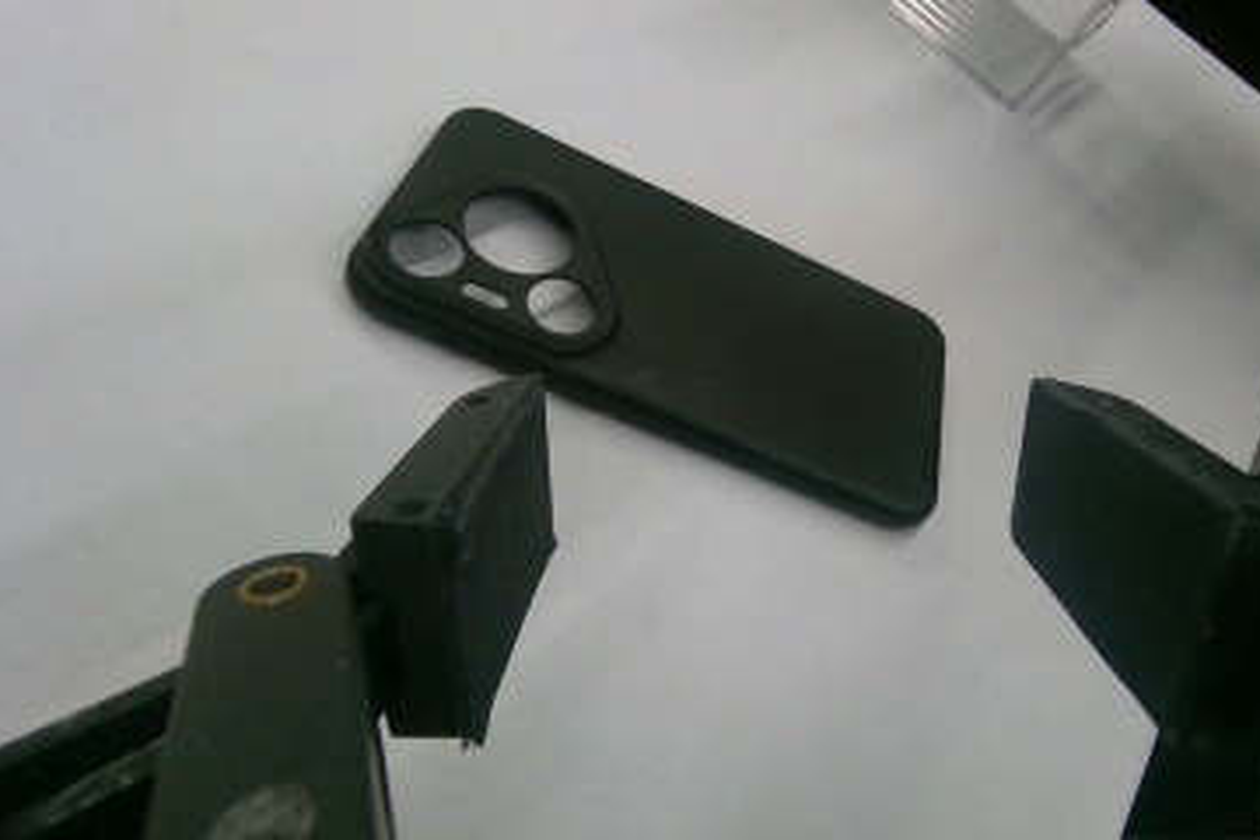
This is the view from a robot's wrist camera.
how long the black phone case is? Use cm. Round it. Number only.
16
